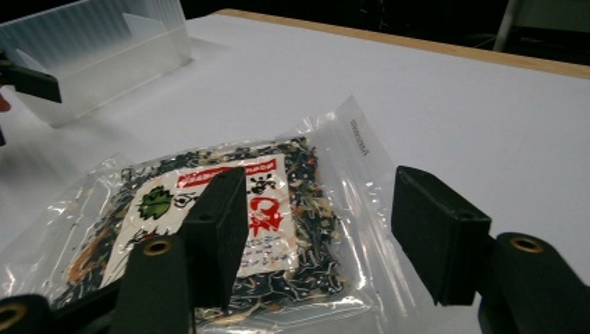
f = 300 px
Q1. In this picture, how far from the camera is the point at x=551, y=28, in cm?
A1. 125.6 centimeters

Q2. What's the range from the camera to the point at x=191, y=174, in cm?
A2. 23.4 centimeters

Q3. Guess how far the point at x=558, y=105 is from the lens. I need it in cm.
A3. 26.5 centimeters

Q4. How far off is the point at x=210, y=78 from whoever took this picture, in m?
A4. 0.397 meters

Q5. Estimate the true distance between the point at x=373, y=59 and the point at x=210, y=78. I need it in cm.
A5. 21.0 centimeters

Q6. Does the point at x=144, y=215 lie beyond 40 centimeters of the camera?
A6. no

